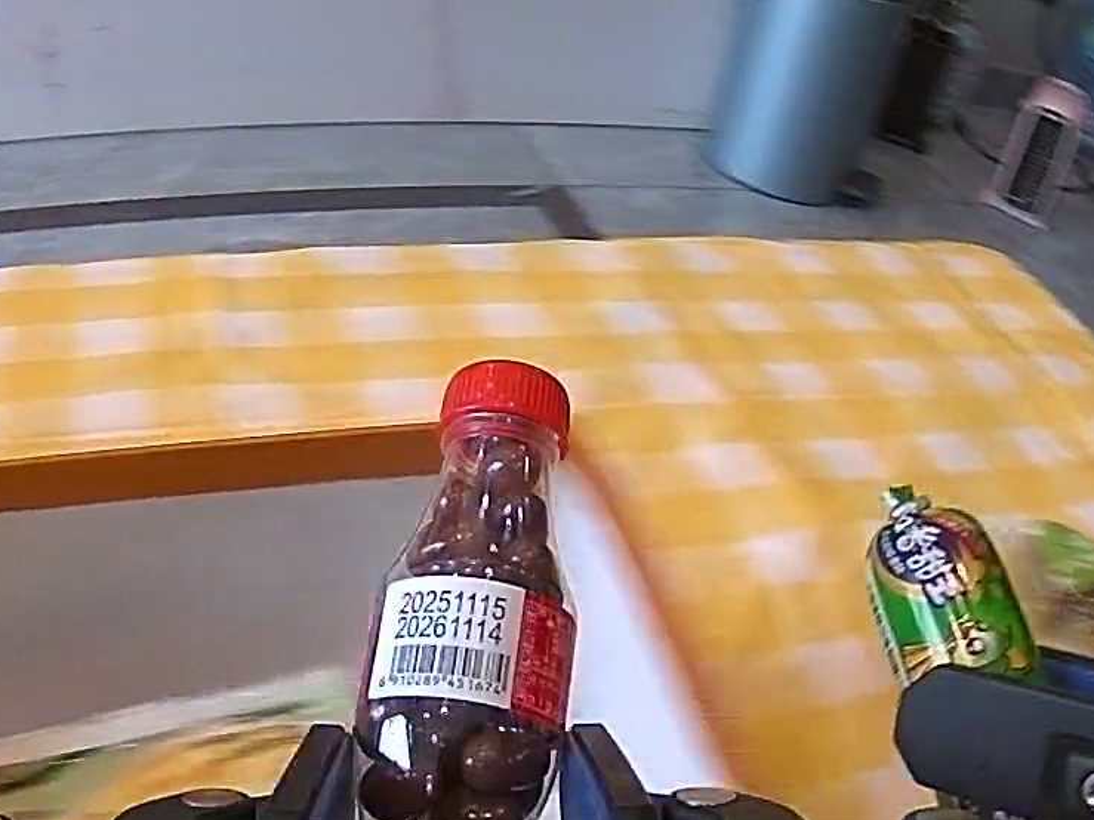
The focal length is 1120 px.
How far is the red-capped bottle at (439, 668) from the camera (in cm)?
15.5
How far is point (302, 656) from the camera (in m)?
0.320
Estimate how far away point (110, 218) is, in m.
1.273
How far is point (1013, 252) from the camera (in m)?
1.593
